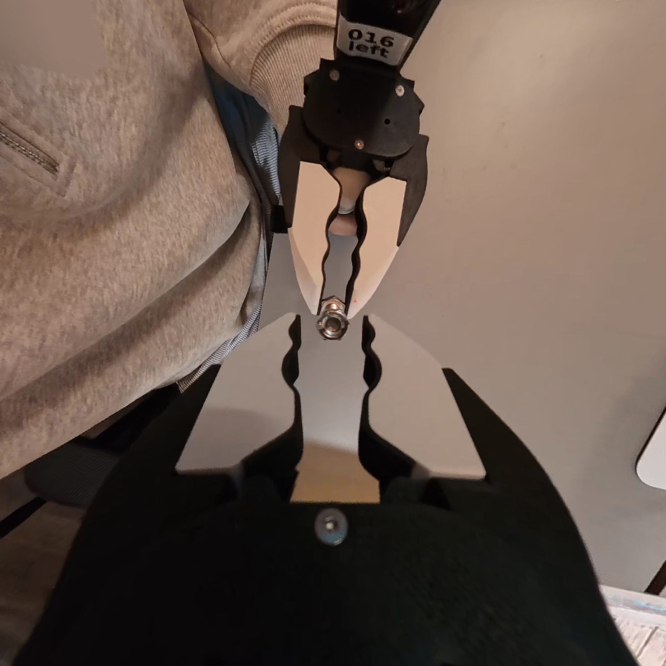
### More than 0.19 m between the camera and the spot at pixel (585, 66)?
yes

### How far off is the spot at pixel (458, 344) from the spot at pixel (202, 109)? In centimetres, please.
35.7 cm

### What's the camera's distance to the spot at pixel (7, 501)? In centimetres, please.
136.5 cm

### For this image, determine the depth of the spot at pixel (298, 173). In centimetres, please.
17.2 cm

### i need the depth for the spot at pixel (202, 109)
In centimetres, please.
26.9 cm

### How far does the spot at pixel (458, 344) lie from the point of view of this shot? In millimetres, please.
323 mm

